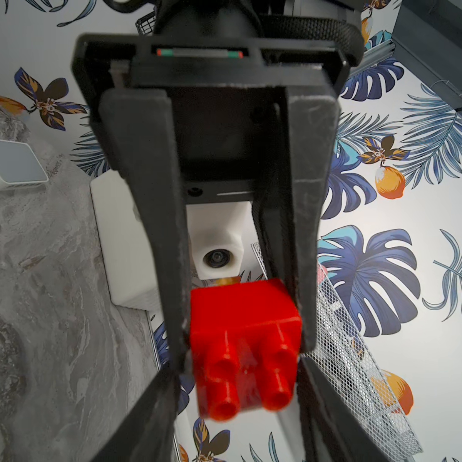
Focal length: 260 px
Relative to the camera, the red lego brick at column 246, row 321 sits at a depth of 7.7 cm.
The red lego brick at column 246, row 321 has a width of 3.3 cm.
